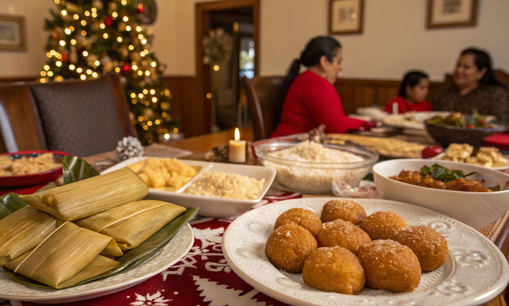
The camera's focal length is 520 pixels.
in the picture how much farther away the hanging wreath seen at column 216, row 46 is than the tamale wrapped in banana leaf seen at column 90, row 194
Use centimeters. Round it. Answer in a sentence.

I'd say 398 cm.

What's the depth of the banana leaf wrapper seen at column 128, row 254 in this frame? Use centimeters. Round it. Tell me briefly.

Estimated at 61 cm.

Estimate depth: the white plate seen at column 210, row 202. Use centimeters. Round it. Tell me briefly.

76 cm.

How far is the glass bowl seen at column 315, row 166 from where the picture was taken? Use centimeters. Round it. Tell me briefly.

Estimated at 89 cm.

